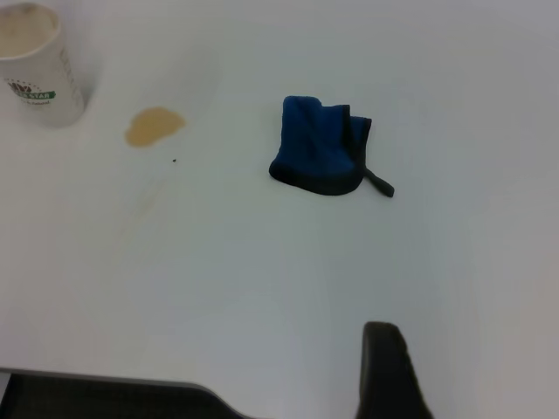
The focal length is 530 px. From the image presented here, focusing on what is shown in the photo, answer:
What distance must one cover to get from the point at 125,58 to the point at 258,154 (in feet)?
0.77

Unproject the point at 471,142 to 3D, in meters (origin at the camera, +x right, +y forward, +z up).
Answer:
(0.218, 0.593, 0.079)

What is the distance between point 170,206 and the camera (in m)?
0.56

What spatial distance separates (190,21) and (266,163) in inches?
10.23

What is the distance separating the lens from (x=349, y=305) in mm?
500

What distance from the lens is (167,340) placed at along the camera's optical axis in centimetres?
49.0

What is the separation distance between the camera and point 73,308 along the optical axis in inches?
20.06

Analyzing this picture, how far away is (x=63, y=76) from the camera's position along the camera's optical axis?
1.876ft

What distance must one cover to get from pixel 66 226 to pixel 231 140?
20.1cm

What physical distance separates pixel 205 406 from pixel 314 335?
113 mm

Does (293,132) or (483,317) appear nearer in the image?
(483,317)

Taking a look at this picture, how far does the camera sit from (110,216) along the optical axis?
0.56m

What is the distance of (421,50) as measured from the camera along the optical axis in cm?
67.1

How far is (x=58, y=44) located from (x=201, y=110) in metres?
0.17

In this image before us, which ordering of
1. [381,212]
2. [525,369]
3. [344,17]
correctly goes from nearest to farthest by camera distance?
1. [525,369]
2. [381,212]
3. [344,17]

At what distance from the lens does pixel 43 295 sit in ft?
1.70

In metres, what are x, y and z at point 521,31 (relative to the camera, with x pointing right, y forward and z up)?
(0.313, 0.682, 0.232)

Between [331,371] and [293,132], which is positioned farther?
[293,132]

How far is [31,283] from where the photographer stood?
1.722 feet

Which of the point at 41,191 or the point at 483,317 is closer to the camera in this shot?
the point at 483,317

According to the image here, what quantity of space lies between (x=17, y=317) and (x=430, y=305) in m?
0.39

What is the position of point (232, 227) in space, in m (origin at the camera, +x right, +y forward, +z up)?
(-0.043, 0.549, -0.014)

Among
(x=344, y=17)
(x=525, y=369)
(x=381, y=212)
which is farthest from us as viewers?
(x=344, y=17)
